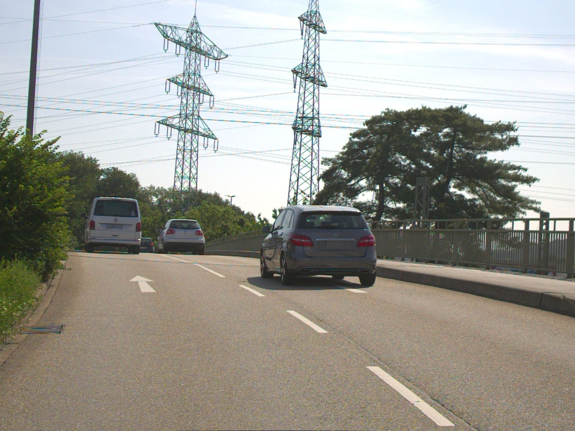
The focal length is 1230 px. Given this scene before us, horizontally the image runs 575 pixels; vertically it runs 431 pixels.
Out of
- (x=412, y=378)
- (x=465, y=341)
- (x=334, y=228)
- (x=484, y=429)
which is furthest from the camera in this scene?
(x=334, y=228)

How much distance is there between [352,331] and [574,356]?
10.6 ft

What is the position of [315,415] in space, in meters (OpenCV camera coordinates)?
(0.20, 1.44, 8.91)

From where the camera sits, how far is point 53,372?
11.1 meters

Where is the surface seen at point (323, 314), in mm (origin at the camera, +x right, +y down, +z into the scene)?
(496, 1358, 16970)

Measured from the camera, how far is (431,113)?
208ft

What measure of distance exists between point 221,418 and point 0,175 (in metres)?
13.4

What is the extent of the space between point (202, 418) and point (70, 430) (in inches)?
39.0

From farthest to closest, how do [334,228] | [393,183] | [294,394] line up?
[393,183] > [334,228] > [294,394]

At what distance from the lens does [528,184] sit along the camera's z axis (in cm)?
6653

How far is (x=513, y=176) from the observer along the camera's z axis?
66.2 meters

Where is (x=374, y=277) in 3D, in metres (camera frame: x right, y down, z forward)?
(1.61, 1.14, 22.82)

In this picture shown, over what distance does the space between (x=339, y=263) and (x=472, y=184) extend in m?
46.4

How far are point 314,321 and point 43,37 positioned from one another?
60.2 ft

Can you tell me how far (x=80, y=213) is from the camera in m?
22.0

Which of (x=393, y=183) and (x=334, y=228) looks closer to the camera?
(x=334, y=228)

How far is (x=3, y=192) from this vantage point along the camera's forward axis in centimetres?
2119

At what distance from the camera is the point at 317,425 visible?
28.0 ft

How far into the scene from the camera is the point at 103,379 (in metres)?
10.8

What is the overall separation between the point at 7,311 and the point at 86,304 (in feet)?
22.2

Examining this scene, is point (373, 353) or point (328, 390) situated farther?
point (373, 353)

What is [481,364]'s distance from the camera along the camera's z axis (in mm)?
11716

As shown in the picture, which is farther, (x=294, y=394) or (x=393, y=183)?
(x=393, y=183)
